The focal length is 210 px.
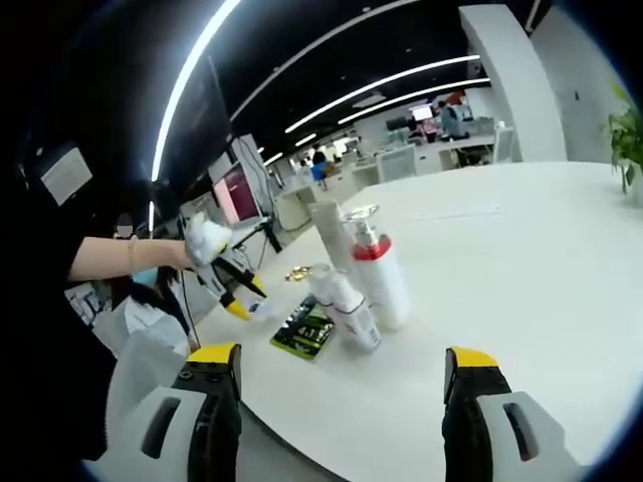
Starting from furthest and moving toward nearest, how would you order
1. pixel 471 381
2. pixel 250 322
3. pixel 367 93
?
pixel 367 93, pixel 250 322, pixel 471 381

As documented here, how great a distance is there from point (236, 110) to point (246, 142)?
1004 mm

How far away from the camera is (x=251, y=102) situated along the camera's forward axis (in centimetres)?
314.8

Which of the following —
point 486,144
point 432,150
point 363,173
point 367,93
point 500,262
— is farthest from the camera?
point 367,93

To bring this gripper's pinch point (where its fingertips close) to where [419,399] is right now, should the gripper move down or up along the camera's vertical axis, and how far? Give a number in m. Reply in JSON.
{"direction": "down", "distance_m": 0.098}

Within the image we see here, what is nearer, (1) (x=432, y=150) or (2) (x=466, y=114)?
(1) (x=432, y=150)

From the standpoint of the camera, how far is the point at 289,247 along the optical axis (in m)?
0.776

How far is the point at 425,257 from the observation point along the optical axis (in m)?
0.386

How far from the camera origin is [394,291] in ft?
0.789

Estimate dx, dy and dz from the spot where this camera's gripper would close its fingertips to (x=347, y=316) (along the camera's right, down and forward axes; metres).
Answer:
(0.003, 0.017, 0.095)

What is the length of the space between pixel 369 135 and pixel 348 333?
5.768m

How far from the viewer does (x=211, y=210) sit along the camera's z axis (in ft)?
14.279

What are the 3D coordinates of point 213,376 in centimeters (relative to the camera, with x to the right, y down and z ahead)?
(-5.2, 5.5, 6.9)

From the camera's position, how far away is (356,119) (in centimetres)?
486.1

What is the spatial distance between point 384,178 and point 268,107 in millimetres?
3510

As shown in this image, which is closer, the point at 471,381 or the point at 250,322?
the point at 471,381

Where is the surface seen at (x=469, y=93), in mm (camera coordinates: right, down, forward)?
(3334, -3845, 3307)

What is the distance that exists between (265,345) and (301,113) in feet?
17.667

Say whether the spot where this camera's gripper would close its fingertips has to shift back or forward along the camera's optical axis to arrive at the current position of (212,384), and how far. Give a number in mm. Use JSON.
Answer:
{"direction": "back", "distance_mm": 64}

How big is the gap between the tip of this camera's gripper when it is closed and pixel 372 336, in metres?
0.128

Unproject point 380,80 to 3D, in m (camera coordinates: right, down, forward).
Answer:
(1.045, -3.829, 3.568)

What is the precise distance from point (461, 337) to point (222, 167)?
4.747 m

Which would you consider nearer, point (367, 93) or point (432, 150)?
point (432, 150)

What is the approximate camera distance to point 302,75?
2.807 metres

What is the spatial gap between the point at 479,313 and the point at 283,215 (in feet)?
12.512

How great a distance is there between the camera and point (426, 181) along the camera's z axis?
887 millimetres

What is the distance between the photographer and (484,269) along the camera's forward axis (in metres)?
0.282
